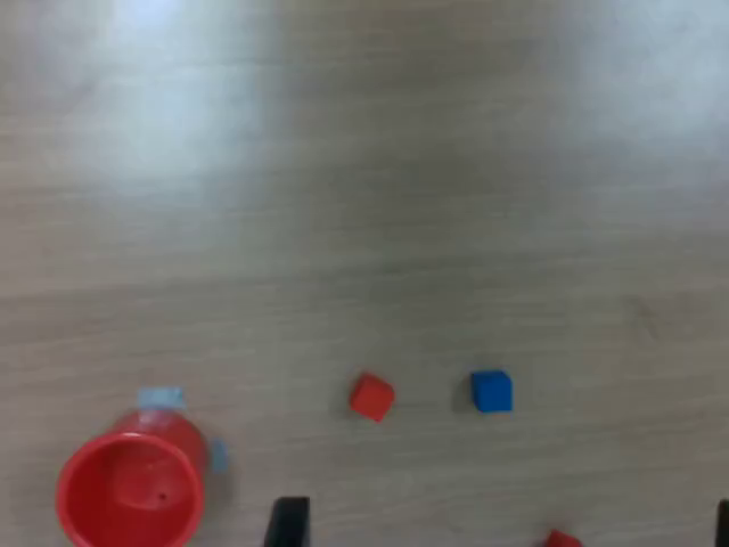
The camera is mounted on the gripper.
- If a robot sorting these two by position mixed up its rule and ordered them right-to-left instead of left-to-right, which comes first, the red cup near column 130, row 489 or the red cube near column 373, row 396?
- the red cube
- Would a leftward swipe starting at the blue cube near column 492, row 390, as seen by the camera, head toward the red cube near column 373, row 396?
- yes
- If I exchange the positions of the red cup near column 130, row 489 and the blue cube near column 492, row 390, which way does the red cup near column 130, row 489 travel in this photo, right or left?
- right
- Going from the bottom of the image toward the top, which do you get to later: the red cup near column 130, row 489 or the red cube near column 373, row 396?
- the red cube
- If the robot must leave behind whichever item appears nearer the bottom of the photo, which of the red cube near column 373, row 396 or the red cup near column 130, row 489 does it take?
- the red cube
